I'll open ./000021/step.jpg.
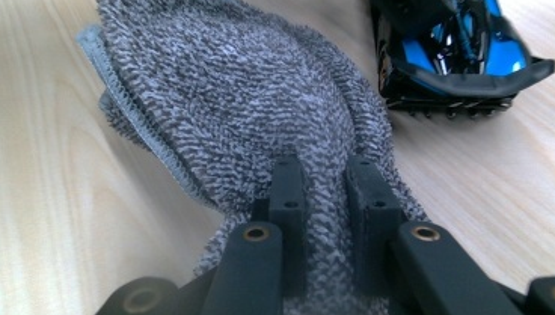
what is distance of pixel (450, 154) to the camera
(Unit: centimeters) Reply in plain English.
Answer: By my estimate, pixel (450, 154) is 15.2 centimeters from the camera.
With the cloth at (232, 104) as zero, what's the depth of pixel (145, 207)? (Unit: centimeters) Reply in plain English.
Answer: The distance from the camera to pixel (145, 207) exceeds that to the cloth at (232, 104) by 4.7 centimeters.
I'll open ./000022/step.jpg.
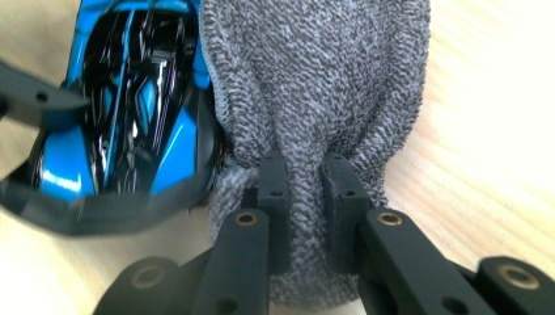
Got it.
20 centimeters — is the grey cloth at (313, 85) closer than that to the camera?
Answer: Yep.
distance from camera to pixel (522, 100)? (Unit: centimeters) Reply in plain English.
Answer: Pixel (522, 100) has a depth from the camera of 14.6 centimeters.
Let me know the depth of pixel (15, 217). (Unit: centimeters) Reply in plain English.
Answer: In this image, the depth of pixel (15, 217) is roughly 8.4 centimeters.
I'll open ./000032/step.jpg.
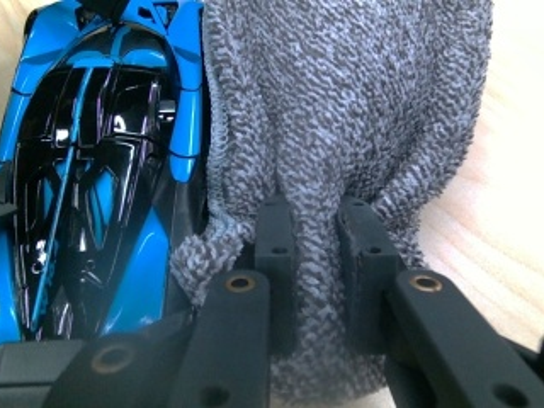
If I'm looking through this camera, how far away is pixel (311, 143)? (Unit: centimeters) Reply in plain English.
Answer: Pixel (311, 143) is at a depth of 8.6 centimeters.
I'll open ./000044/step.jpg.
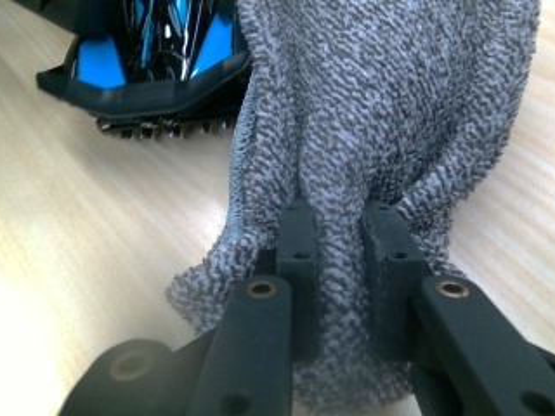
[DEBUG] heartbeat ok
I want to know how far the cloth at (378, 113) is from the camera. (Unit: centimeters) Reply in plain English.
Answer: The cloth at (378, 113) sits 8.5 centimeters from the camera.
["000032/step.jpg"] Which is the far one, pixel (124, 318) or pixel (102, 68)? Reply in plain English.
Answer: Of pixel (124, 318) and pixel (102, 68), the camera is farther from pixel (102, 68).
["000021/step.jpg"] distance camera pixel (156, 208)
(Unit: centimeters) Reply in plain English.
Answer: The photo places pixel (156, 208) at a depth of 14.9 centimeters.
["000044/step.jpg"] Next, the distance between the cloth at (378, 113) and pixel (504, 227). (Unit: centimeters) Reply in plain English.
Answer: The actual distance between the cloth at (378, 113) and pixel (504, 227) is close to 6.8 centimeters.
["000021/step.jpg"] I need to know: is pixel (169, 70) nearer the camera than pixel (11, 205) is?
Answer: Yep.
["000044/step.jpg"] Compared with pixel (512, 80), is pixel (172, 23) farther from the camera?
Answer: Yep.
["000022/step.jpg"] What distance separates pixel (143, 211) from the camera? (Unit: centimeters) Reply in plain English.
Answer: Relative to the camera, pixel (143, 211) sits at a depth of 8.7 centimeters.
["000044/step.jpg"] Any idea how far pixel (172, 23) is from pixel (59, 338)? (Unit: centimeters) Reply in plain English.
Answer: distance from pixel (172, 23) to pixel (59, 338) is roughly 10.9 centimeters
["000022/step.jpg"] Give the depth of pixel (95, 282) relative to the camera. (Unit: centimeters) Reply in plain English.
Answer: Pixel (95, 282) sits 10.8 centimeters from the camera.
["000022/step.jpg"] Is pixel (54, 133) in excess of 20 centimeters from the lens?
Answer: Nope.
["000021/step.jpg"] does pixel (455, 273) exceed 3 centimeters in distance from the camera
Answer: Yep.
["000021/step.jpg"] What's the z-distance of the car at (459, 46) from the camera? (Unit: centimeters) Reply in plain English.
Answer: The photo places the car at (459, 46) at a depth of 15.1 centimeters.
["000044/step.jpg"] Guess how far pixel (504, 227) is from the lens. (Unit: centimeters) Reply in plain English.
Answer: Relative to the camera, pixel (504, 227) sits at a depth of 11.9 centimeters.
